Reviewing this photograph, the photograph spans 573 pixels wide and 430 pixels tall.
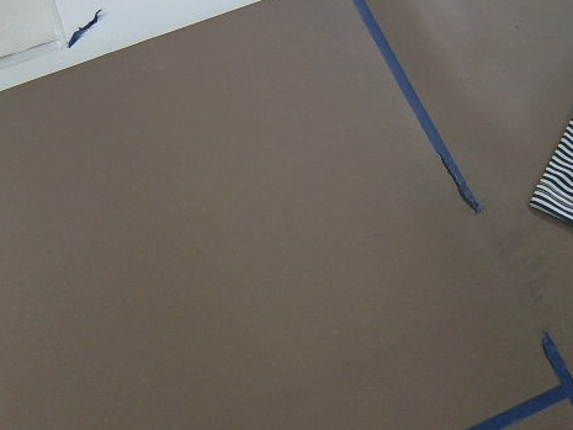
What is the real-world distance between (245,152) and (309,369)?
0.595ft

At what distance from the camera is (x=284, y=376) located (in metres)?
0.428

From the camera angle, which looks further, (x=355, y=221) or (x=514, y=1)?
(x=514, y=1)

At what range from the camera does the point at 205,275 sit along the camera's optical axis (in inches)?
17.67

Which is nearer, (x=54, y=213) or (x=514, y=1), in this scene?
(x=54, y=213)

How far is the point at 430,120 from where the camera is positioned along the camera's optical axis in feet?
1.599

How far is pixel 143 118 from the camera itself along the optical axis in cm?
48.7

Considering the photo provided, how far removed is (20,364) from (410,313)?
0.969 feet

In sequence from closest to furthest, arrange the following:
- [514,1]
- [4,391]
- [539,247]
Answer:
1. [4,391]
2. [539,247]
3. [514,1]

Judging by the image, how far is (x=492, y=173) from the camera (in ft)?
1.556

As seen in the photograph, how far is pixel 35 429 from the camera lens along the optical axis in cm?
41.7

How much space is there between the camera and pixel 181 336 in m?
0.436

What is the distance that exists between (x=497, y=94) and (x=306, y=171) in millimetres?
181

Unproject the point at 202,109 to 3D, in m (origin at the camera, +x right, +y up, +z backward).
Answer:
(-0.072, 0.091, -0.490)

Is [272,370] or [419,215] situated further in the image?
[419,215]

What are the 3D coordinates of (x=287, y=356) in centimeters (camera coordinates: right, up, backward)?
(0.1, -10.6, -43.2)

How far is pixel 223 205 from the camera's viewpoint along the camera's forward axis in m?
0.465

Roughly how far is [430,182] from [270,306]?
0.541 ft

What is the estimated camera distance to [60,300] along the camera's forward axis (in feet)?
1.454

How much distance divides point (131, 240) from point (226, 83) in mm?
158

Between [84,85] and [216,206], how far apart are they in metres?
0.163

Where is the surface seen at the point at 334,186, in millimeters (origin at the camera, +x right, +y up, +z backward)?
(39, 23, -470)

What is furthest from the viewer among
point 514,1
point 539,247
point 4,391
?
point 514,1
